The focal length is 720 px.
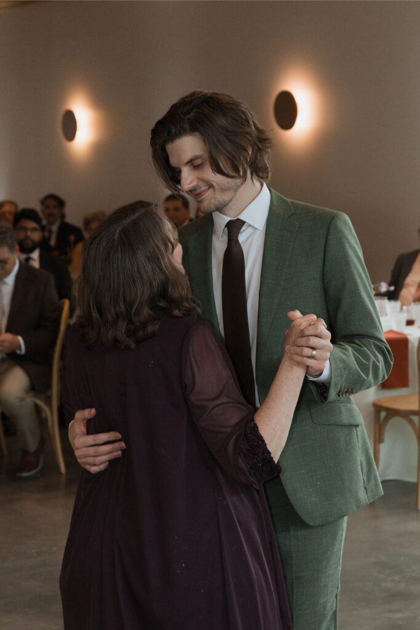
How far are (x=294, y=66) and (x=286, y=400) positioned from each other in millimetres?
6467

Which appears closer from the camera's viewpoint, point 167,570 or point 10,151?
point 167,570

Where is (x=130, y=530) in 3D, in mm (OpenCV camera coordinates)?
(-153, 414, 1394)

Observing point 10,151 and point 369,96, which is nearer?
point 369,96

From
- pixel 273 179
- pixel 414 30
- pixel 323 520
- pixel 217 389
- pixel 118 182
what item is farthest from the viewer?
pixel 118 182

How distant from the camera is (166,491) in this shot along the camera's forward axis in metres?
1.38

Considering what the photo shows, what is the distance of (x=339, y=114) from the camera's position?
6.97m

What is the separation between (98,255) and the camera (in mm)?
1431

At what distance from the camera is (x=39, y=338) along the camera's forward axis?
15.3 feet

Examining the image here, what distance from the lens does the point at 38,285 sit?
15.8 feet

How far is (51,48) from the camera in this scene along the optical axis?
9.34 meters

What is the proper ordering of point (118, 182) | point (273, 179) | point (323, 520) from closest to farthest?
point (323, 520) → point (273, 179) → point (118, 182)

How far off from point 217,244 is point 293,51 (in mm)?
6000

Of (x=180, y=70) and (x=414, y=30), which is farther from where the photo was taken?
(x=180, y=70)

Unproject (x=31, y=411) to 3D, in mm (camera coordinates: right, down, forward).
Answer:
(-1171, 634, 4730)

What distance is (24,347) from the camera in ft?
15.2

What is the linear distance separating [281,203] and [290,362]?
0.50 meters

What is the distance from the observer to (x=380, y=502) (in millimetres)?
4121

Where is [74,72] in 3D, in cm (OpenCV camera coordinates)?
(-172, -307, 917)

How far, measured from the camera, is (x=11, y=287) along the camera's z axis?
15.9ft

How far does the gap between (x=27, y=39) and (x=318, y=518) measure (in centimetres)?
930

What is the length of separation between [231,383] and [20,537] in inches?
109

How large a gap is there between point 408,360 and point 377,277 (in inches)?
112
